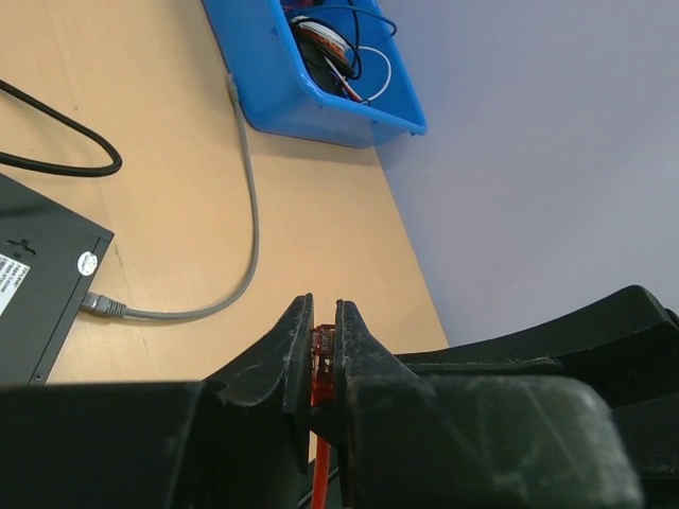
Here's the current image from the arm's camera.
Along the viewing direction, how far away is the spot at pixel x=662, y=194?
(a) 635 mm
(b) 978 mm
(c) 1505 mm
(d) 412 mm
(a)
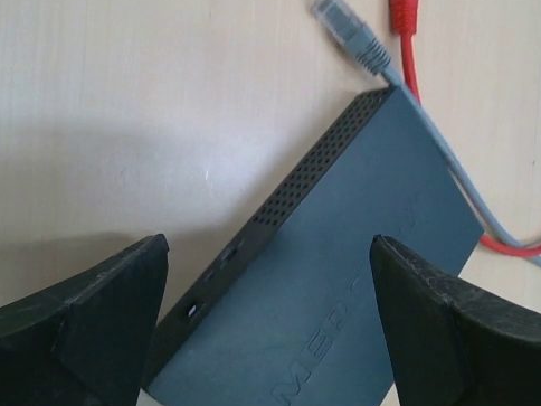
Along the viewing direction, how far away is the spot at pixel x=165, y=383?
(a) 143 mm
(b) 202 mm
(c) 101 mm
(a)
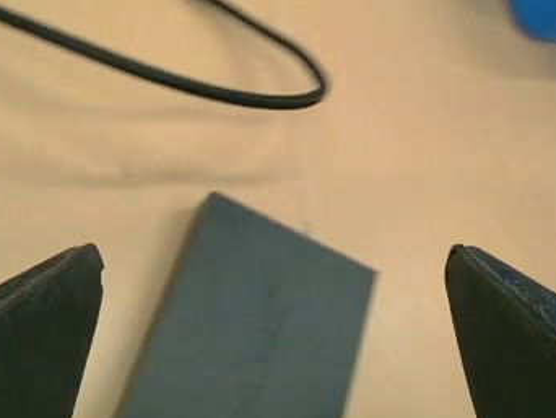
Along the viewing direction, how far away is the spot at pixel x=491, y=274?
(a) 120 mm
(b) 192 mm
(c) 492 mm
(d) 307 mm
(a)
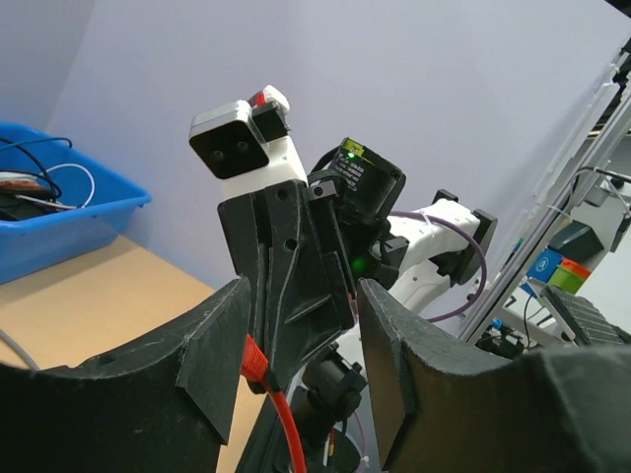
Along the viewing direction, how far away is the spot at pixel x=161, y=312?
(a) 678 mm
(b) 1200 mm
(a)
